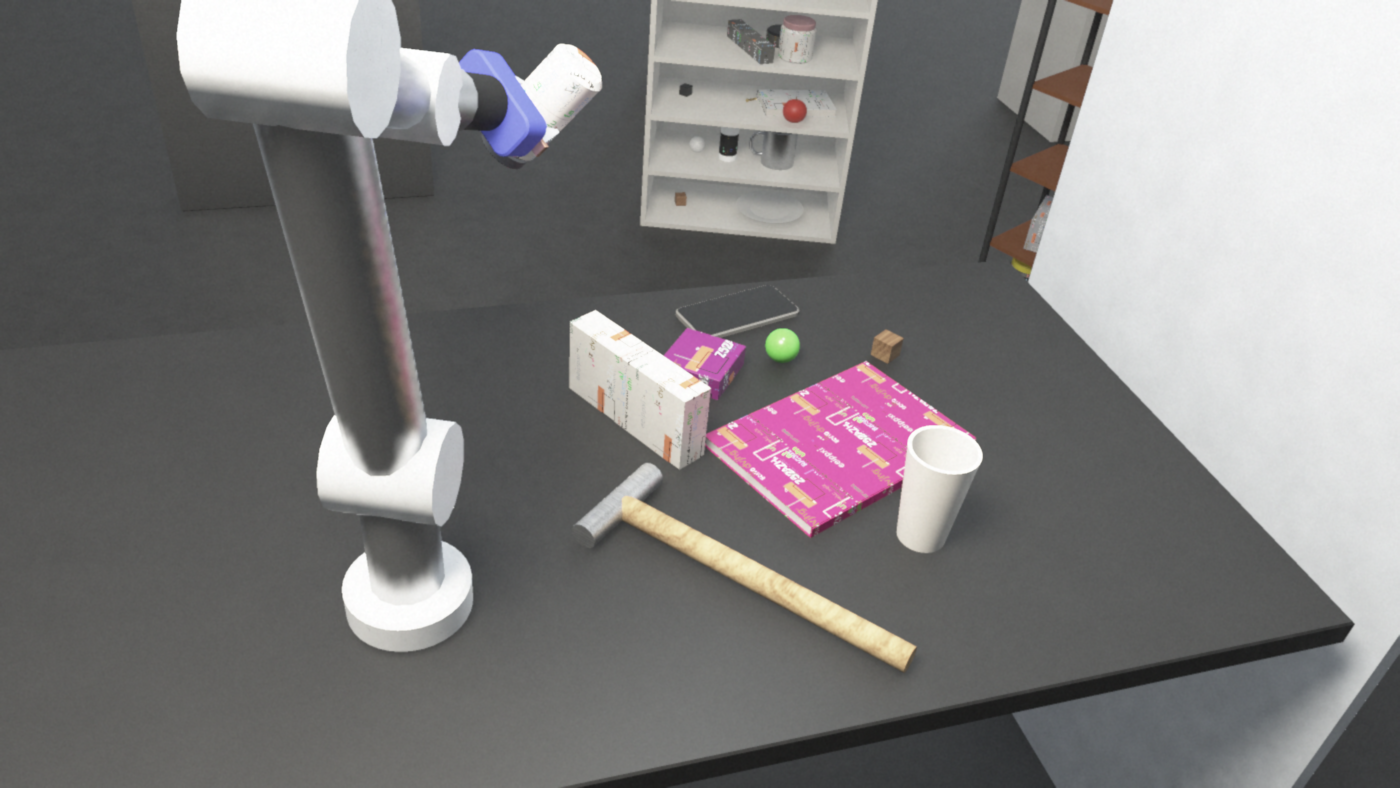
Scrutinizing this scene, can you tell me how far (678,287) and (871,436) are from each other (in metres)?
1.58

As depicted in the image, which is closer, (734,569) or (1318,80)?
(734,569)

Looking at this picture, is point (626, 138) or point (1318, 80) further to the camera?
point (626, 138)

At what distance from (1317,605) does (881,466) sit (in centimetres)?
42.9

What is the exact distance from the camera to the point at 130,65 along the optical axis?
137.97 inches

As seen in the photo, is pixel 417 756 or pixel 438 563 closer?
pixel 417 756

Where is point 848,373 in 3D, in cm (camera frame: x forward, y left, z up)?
(125.9, -17.1, 2.4)

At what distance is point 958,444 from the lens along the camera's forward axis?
103.4 centimetres

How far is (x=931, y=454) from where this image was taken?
1049 mm

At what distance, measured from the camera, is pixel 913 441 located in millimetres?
1024

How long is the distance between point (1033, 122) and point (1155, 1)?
2501 mm

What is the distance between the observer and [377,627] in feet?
2.94

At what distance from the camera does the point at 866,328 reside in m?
1.36

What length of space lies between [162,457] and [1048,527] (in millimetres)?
883

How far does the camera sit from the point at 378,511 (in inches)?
32.89

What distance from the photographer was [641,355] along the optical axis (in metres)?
1.12

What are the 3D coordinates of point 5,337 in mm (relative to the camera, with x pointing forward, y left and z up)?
(2336, 1482, 121)

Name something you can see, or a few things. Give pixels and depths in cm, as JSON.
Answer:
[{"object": "box", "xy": [707, 359], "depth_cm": 123.5}]
